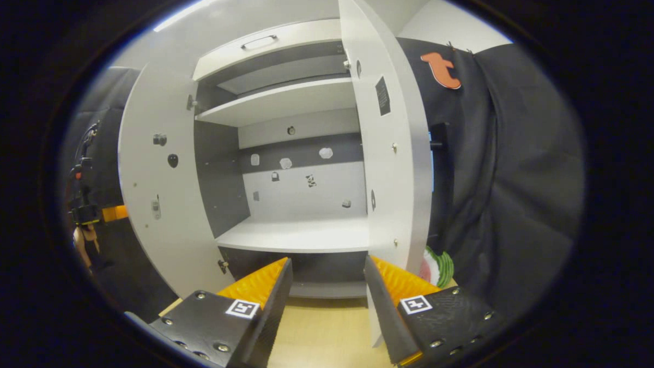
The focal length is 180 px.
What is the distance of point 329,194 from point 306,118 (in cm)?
33.0

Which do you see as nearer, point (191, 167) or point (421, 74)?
point (191, 167)

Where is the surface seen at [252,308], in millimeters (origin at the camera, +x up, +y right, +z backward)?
(-70, -37, -59)

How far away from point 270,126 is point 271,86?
0.20 m

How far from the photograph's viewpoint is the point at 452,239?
748 mm

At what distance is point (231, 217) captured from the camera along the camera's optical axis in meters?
0.55

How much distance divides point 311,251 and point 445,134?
2.494ft

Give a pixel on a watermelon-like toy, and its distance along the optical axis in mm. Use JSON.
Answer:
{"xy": [438, 265], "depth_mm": 508}

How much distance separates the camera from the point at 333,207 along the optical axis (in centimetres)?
66.1

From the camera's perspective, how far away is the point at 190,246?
335 millimetres

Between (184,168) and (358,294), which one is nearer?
(184,168)

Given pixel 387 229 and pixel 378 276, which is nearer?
pixel 378 276

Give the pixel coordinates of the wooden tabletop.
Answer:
[324, 337]

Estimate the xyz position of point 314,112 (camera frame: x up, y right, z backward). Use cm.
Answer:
(29.3, -4.5, -57.7)

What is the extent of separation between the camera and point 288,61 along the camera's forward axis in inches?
15.86

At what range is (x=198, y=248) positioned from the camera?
363 millimetres

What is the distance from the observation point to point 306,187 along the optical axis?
646 millimetres

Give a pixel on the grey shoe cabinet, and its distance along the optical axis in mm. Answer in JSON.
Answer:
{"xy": [296, 238], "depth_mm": 512}

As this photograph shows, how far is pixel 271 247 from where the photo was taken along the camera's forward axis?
0.47m

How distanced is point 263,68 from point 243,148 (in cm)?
35.5
